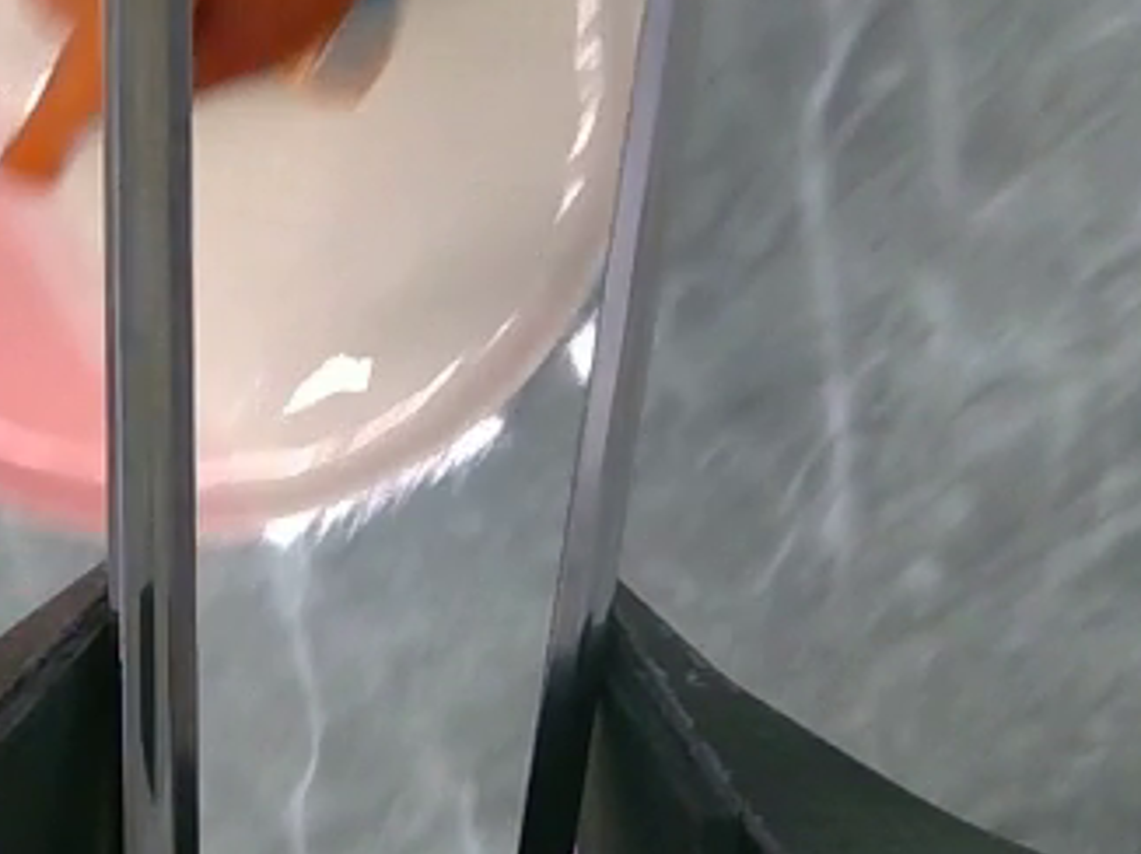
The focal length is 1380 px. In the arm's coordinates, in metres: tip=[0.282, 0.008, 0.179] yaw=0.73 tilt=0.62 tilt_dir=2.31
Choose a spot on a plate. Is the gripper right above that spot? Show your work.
Plate: at (404, 236)
Where the gripper would land: (403, 317)
Gap right in the image ~ 0.000 m
Gap up in the image ~ 0.018 m
Image right, in the arm's axes = (cos(yaw), sin(yaw)) = (cos(0.73), sin(0.73)) = (0.745, 0.667)
Image up, in the arm's axes = (-sin(yaw), cos(yaw)) = (-0.667, 0.745)
Move = gap right * image right + gap up * image up = 0.000 * (0.745, 0.667) + 0.018 * (-0.667, 0.745) = (-0.012, 0.013) m
New position = tip + move = (0.282, 0.008) + (-0.012, 0.013) = (0.270, 0.021) m
Length of the move = sqrt((-0.012)**2 + 0.013**2) = 0.018 m
Lined up (within 0.02 m)? 0.018 < 0.02, so yes
